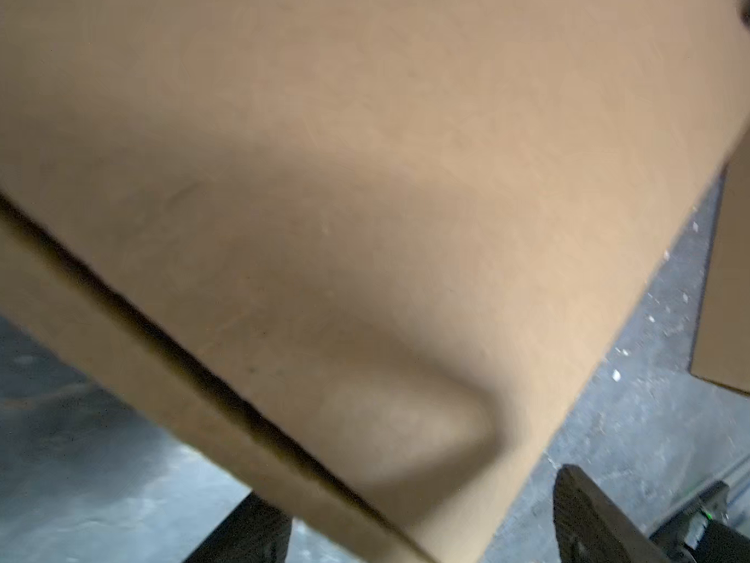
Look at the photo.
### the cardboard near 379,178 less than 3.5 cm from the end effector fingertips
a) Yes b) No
b) No

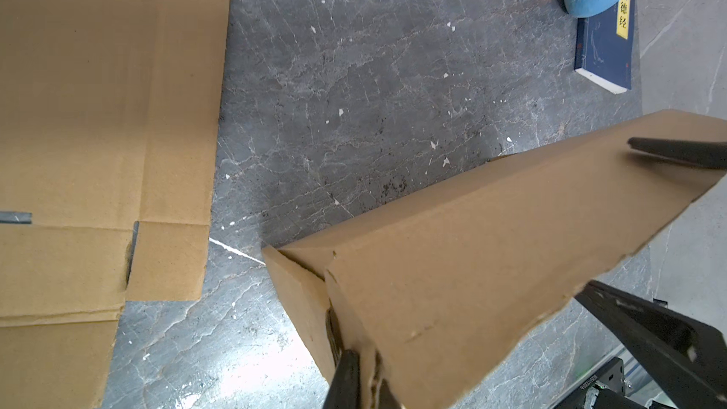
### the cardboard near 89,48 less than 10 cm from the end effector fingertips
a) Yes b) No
b) No

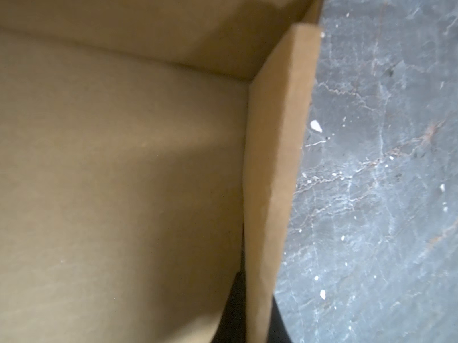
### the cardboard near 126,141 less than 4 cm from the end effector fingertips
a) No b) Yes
a) No

